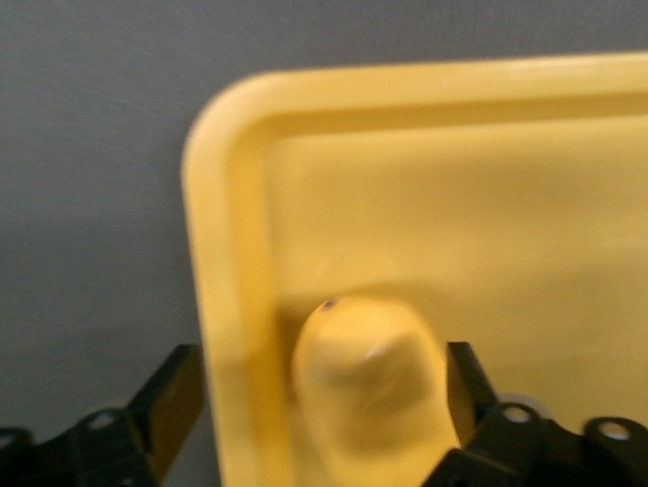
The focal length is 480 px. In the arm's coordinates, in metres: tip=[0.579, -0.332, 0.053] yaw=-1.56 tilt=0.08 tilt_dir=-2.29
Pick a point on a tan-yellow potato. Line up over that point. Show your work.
Tan-yellow potato: at (370, 377)
Spot straight below the gripper: (324, 357)
Offset right in the image ~ 0.017 m
Offset up in the image ~ -0.007 m
Image right, in the arm's axes = (cos(yaw), sin(yaw)) = (cos(-1.56), sin(-1.56)) = (0.011, -1.000)
Image up, in the arm's axes = (-sin(yaw), cos(yaw)) = (1.000, 0.011)
Move = offset right * image right + offset up * image up = 0.017 * (0.011, -1.000) + (-0.007) * (1.000, 0.011) = (-0.007, -0.017) m
New position = tip + move = (0.579, -0.332) + (-0.007, -0.017) = (0.572, -0.349) m
Length of the move = sqrt((-0.007)**2 + (-0.017)**2) = 0.018 m
Lined up to begin with (within 0.02 m)? 0.018 < 0.02, so yes
